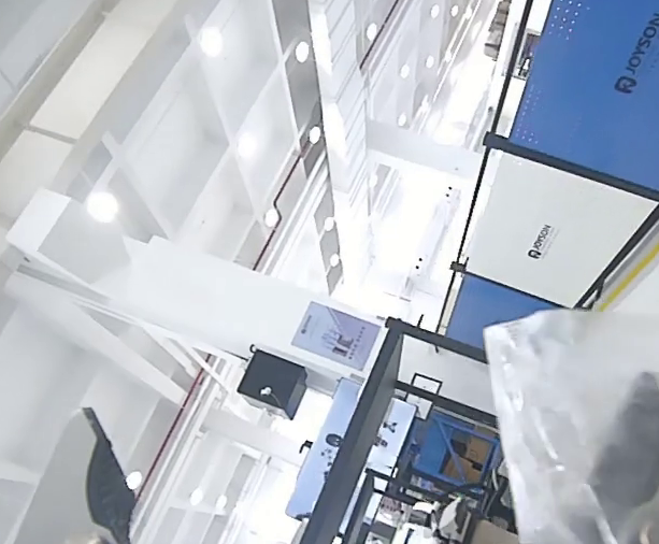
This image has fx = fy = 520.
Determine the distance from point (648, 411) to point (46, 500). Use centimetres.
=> 10.8 cm
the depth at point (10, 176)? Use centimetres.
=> 361.4 cm
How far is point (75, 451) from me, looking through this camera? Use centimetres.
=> 10.3 cm
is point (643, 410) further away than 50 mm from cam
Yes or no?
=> yes
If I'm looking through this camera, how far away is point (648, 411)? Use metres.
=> 0.083 m
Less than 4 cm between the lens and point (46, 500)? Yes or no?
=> no
